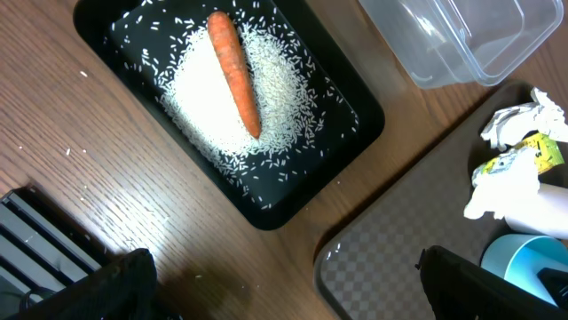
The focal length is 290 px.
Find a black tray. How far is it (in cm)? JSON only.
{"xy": [358, 114], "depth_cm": 34.4}
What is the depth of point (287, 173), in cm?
33.0
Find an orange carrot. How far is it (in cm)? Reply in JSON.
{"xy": [222, 30], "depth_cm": 28.0}
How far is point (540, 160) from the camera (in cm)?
39.5
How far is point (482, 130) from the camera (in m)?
0.391
